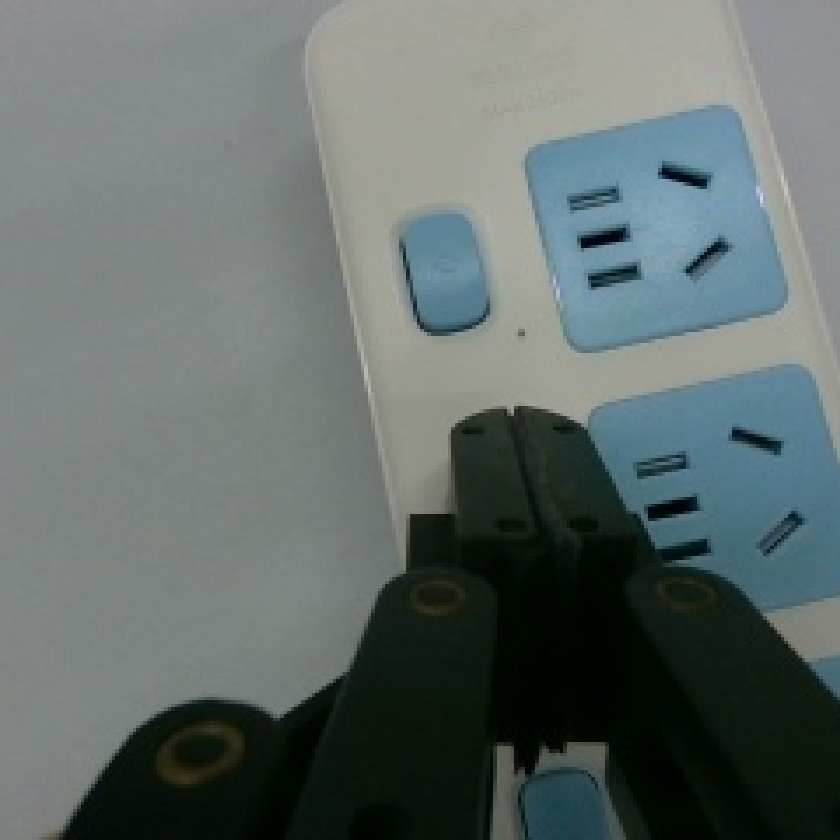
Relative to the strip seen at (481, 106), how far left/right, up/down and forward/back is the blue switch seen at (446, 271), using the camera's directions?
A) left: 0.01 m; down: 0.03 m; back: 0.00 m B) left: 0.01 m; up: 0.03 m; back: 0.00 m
A
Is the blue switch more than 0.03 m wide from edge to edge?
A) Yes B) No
B
